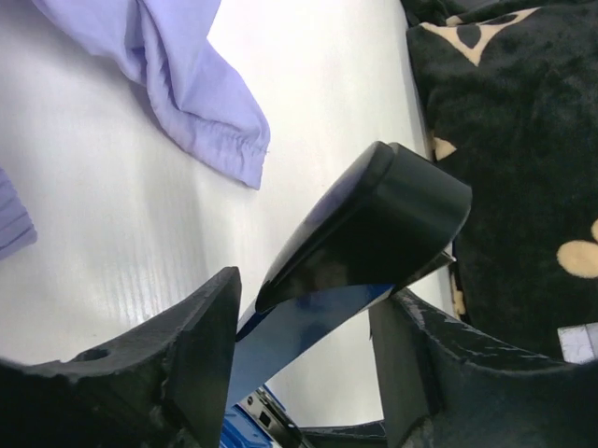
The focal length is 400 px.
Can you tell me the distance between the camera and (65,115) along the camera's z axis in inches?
6.49

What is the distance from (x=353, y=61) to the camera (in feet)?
1.31

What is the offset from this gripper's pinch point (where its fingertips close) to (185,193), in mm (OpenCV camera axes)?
(-60, -35, 60)

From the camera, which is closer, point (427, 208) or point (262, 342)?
point (427, 208)

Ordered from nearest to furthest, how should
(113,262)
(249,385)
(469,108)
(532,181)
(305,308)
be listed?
(305,308), (249,385), (113,262), (532,181), (469,108)

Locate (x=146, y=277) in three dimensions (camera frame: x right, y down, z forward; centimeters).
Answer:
(-6.9, 2.4, 18.5)

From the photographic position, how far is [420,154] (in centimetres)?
53.7

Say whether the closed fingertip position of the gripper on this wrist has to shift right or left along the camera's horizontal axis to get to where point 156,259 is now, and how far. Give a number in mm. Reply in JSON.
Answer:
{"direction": "left", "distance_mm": 68}

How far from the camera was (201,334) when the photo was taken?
0.09 meters

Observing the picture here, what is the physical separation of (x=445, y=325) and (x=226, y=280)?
0.211 feet

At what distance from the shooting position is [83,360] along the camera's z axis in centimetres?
7.0

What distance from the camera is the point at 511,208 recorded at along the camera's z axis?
0.47 meters

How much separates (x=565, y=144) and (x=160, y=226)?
1.442 feet

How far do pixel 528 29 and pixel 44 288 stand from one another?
543 mm

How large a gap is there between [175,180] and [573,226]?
17.06 inches

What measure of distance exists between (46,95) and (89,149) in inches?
0.98

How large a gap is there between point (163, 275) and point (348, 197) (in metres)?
0.13

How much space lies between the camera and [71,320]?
15.6 centimetres

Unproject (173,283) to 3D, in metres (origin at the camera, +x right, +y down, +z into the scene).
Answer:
(-0.061, 0.029, 0.196)

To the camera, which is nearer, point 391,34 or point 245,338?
point 245,338

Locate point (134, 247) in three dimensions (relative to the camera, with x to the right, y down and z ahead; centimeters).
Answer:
(-7.4, 1.1, 18.2)

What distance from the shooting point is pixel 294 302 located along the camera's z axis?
0.11 m

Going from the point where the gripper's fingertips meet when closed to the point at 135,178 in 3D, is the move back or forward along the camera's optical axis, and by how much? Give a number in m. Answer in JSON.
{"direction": "forward", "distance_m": 0.038}

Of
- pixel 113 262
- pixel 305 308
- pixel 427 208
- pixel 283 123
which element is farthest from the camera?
pixel 283 123

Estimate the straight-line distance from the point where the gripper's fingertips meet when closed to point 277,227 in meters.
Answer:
0.12

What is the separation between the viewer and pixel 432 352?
0.07 meters

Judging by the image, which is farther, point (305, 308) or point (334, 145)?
point (334, 145)
